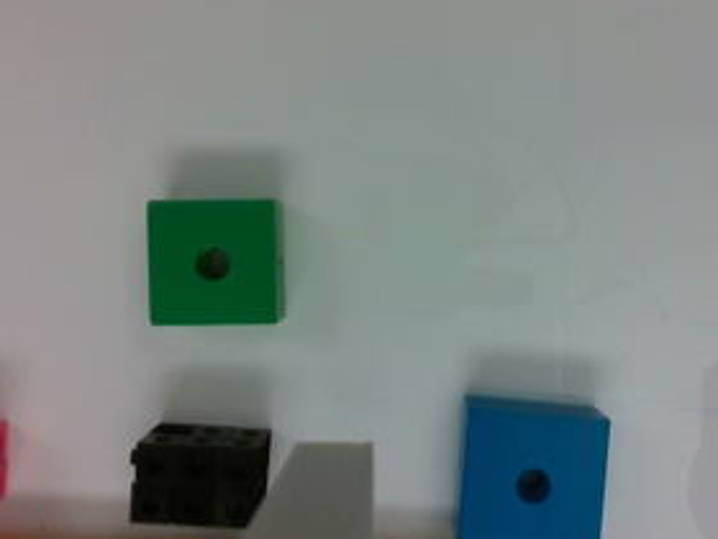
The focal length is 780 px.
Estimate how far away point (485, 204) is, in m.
0.405
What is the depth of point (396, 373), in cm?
40.9
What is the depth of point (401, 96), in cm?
40.3
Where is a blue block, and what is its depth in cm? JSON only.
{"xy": [534, 470], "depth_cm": 39.4}
